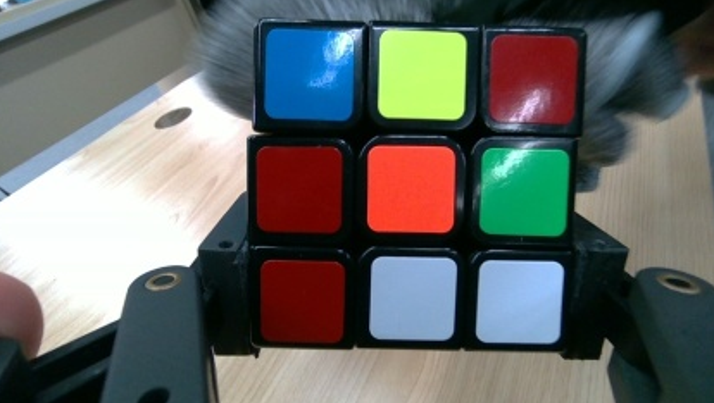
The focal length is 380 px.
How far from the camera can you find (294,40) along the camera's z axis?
67mm

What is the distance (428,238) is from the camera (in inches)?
2.87

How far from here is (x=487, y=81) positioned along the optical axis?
0.068m

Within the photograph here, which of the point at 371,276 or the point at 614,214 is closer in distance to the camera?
the point at 371,276

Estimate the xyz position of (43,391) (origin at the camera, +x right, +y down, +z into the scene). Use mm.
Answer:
(-49, 30, 58)

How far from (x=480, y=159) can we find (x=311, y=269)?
0.039 m

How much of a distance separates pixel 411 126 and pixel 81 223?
372mm

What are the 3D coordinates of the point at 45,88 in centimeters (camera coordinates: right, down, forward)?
(-109.1, -39.6, 129.3)

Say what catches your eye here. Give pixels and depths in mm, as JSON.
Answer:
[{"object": "cube", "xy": [414, 185], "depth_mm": 71}]

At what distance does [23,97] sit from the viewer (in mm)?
1245

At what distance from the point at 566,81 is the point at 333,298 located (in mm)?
60

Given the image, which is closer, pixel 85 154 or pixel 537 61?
pixel 537 61

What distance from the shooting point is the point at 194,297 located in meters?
0.066

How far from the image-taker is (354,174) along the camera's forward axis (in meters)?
0.072

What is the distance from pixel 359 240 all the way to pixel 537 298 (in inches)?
1.42

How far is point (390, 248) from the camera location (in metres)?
0.073

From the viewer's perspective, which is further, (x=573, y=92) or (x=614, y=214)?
(x=614, y=214)

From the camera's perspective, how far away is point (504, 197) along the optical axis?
72mm
